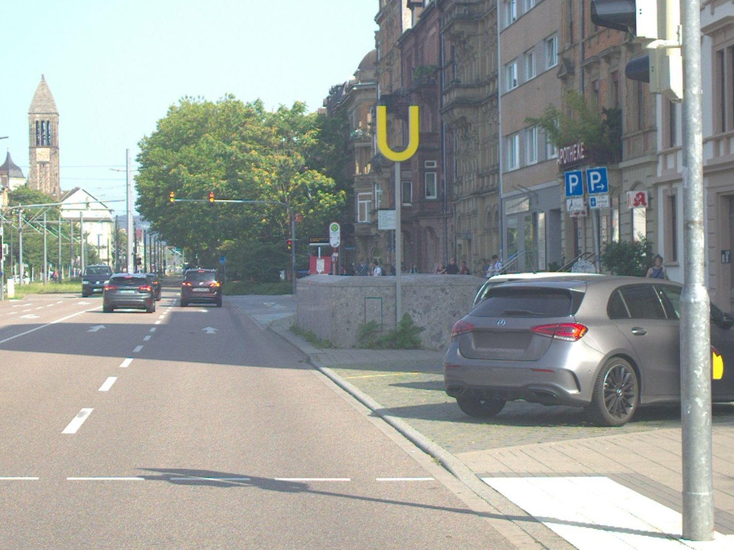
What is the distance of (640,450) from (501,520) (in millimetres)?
4211

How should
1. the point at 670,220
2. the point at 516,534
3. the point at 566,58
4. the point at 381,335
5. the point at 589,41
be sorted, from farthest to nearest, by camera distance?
1. the point at 566,58
2. the point at 589,41
3. the point at 670,220
4. the point at 381,335
5. the point at 516,534

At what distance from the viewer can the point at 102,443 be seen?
15.0 m

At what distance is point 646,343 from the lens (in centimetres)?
1674

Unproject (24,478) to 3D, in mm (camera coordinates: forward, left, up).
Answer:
(12309, 2385, -1411)

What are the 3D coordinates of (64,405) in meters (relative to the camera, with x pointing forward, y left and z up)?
(19.38, 3.31, -1.42)

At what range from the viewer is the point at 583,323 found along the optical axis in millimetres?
16308

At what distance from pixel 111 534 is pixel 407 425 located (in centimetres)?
764

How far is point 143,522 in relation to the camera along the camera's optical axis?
1040 centimetres

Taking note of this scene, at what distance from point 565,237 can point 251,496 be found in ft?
190

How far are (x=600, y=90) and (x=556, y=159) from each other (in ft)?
28.6

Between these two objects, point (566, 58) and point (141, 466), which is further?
point (566, 58)

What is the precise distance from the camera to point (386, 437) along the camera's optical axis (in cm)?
1604

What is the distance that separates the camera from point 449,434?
15.9 meters

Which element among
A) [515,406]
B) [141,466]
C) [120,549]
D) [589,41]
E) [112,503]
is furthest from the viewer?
[589,41]

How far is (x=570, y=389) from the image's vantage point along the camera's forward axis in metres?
16.3

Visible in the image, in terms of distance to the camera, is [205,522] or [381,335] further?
[381,335]

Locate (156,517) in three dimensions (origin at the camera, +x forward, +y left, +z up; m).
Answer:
(10.49, 1.25, -1.42)

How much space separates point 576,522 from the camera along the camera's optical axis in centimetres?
1047

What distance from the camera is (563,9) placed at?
68.6 metres

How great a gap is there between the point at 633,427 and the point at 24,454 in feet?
19.1

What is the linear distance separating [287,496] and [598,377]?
5377 mm

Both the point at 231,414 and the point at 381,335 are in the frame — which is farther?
the point at 381,335
